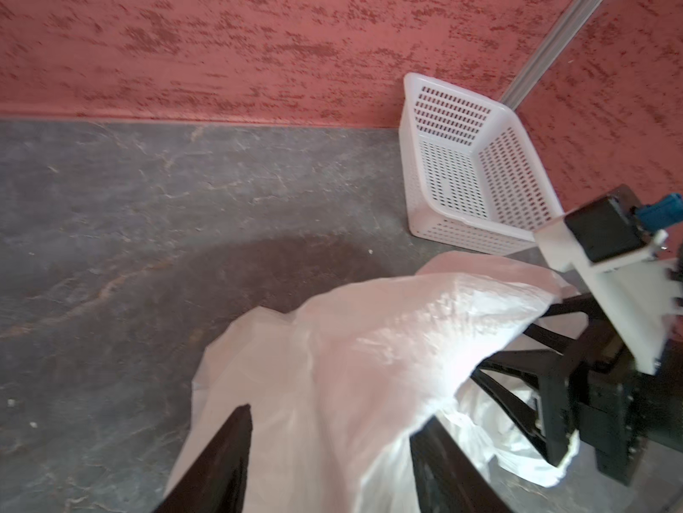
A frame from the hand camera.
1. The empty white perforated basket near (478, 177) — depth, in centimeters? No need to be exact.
Estimated at 66 cm.
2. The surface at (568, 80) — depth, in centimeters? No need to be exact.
Estimated at 64 cm.
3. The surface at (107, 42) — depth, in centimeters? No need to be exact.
Estimated at 38 cm.
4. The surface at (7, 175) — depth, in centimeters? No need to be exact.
Estimated at 35 cm.
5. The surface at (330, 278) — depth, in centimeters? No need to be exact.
Estimated at 42 cm.
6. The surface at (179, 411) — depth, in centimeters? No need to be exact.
Estimated at 29 cm.
